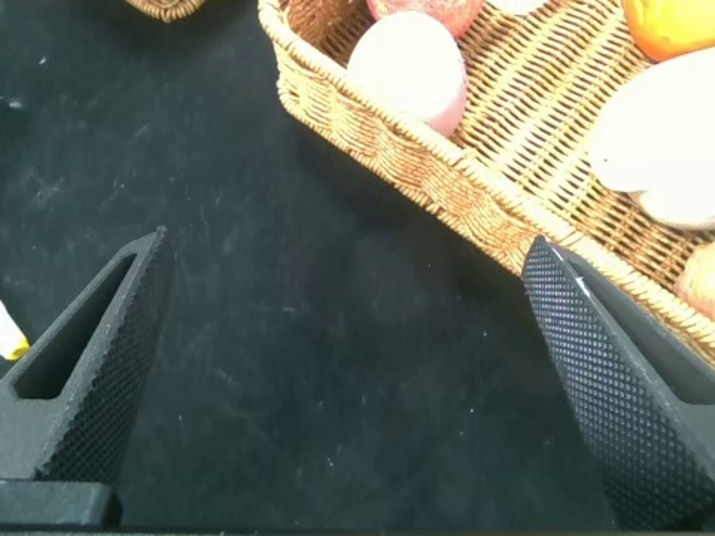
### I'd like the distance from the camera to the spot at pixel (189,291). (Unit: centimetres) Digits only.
26.6

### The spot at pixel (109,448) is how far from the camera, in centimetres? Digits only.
8.0

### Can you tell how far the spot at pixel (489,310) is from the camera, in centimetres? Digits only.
26.5

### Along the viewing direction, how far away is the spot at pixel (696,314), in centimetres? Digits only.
19.7

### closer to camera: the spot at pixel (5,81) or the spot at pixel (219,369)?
spot at pixel (219,369)

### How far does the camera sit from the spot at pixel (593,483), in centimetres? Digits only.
24.2

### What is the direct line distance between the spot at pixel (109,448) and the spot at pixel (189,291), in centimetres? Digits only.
19.5

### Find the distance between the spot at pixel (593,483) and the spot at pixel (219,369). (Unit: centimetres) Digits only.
19.5

